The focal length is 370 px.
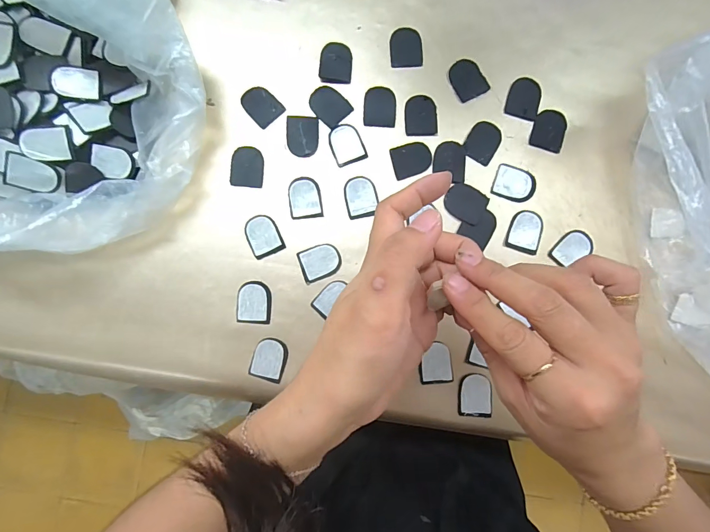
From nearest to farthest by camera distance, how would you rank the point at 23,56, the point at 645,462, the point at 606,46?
the point at 645,462 → the point at 23,56 → the point at 606,46

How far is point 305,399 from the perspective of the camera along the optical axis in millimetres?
173

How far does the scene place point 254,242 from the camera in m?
0.307

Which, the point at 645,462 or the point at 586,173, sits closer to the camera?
the point at 645,462

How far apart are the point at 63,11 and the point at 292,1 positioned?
0.169 metres

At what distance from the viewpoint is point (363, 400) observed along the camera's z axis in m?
0.164

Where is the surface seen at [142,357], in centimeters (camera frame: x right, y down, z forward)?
(-17.8, 7.7, 30.9)

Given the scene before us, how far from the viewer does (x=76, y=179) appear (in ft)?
0.966

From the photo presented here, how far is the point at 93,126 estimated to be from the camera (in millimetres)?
286

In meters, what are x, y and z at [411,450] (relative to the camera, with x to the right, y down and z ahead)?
(0.060, 0.196, 0.391)

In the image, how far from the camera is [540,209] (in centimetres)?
30.9

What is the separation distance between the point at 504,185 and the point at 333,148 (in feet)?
0.483

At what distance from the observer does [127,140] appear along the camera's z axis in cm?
29.4

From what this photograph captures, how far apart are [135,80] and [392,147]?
219 millimetres

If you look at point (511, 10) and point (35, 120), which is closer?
point (35, 120)

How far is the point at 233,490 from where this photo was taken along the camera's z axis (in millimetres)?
191

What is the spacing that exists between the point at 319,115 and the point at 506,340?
0.238 m

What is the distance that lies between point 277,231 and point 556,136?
0.815 feet

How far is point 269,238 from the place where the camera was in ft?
1.012

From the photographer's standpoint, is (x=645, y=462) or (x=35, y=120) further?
(x=35, y=120)

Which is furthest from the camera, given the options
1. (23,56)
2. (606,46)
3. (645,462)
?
(606,46)

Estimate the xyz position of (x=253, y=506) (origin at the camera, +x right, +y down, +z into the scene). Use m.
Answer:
(-0.052, 0.124, 0.189)

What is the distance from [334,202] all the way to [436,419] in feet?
0.652
